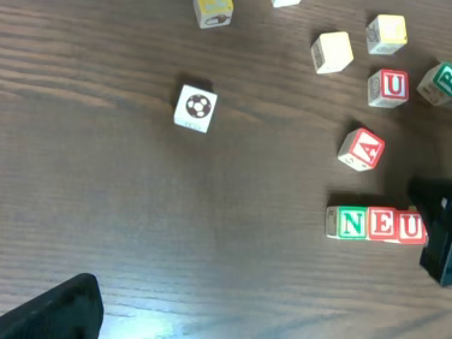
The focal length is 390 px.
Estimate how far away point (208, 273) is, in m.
0.35
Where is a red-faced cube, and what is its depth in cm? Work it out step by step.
Location: (387, 84)
Opposite edges: (368, 88), (408, 88)
Size in pixels = 408 - 368 = 40 px
Actual size ≈ 3.9 cm
Distance = focal length · actual size / size in pixels = 390 · 3.9 / 40 = 38.0 cm
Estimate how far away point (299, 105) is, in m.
0.40
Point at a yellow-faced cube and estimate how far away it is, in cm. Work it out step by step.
Location: (213, 3)
Opposite edges: (194, 7), (231, 1)
Size in pixels = √((231 - 194)² + (7 - 1)²) = 37 px
Actual size ≈ 3.4 cm
Distance = focal length · actual size / size in pixels = 390 · 3.4 / 37 = 35.8 cm
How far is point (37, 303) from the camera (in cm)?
7.8
